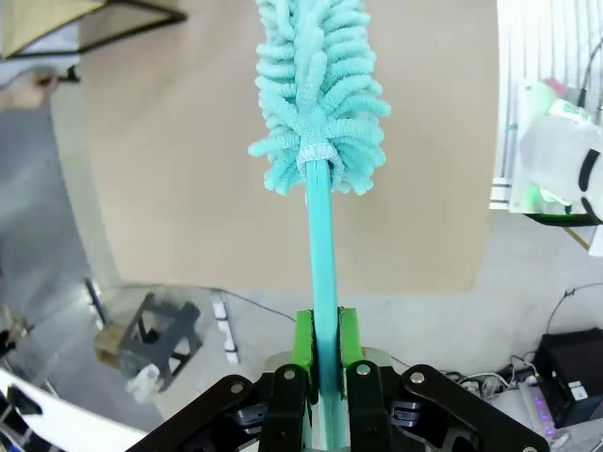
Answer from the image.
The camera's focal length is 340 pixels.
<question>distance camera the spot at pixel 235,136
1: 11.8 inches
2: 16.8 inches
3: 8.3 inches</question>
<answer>2</answer>
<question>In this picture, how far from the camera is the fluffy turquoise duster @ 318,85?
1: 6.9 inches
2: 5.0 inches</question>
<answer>2</answer>
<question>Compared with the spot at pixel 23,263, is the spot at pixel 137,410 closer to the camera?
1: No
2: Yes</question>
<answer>1</answer>
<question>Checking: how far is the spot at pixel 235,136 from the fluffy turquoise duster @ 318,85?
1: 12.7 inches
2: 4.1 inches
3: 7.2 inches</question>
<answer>1</answer>
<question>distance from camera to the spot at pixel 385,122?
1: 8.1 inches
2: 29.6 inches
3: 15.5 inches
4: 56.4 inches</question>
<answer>3</answer>
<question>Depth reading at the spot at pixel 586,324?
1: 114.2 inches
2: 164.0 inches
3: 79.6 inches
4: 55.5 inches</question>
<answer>4</answer>
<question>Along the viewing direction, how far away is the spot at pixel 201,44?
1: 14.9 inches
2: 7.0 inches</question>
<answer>1</answer>
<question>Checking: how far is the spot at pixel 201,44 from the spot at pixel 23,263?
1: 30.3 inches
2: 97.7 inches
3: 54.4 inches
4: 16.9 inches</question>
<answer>2</answer>
